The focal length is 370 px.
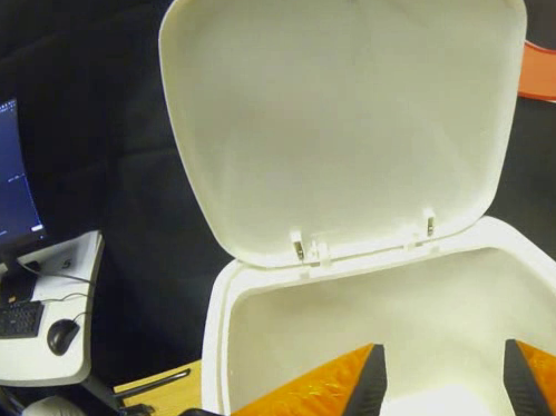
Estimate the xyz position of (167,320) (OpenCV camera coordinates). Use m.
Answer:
(-0.377, 0.374, 1.025)

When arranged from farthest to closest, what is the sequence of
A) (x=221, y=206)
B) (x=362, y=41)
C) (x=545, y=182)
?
1. (x=545, y=182)
2. (x=221, y=206)
3. (x=362, y=41)

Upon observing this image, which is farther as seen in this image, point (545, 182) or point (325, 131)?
point (545, 182)

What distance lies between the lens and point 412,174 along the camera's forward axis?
210 millimetres

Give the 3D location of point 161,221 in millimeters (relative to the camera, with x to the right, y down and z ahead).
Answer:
(-326, 43, 933)

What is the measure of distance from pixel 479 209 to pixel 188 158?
206 millimetres

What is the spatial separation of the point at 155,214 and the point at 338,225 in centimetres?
78.9

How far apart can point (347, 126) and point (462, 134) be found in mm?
75

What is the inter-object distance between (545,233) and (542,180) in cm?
9.4

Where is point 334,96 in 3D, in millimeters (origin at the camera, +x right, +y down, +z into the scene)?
(26, -66, 177)

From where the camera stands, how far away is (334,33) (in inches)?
6.08

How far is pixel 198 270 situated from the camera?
100.1 centimetres

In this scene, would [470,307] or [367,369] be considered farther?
[470,307]

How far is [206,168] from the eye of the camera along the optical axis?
201 mm

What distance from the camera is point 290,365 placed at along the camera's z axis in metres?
0.277

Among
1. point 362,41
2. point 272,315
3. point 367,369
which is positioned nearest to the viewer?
point 367,369

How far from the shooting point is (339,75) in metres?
0.169

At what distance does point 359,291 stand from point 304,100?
0.157m

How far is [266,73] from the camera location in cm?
16.8

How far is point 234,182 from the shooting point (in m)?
0.208

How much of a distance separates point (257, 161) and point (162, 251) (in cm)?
84.8

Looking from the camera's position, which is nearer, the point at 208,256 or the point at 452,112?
the point at 452,112

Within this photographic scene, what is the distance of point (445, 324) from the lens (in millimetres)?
285
